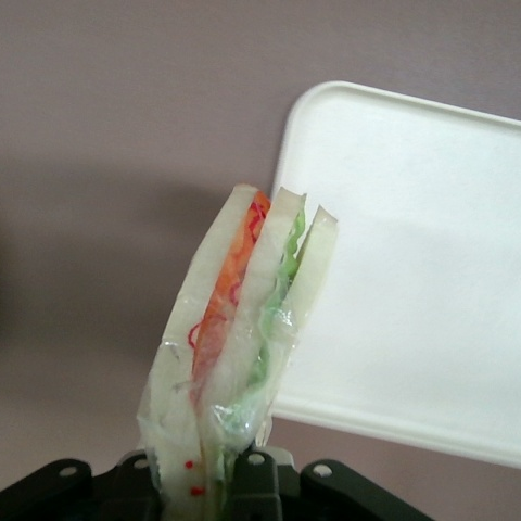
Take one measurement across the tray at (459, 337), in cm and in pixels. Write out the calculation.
Physical size ≈ 27.6 cm
Edges: (422, 446), (492, 116)
Apparent size = sqrt((492 - 422)^2 + (446 - 116)^2) = 337 px
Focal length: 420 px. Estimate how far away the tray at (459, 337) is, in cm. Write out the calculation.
Distance from the camera = focal length * physical size / apparent size = 420 * 27.6 / 337 = 34.4 cm
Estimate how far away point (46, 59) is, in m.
0.305
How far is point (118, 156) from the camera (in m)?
0.321
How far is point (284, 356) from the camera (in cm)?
12.6
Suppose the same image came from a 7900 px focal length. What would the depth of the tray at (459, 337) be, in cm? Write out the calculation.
Distance from the camera = focal length * physical size / apparent size = 7900 * 27.6 / 337 = 647.0 cm
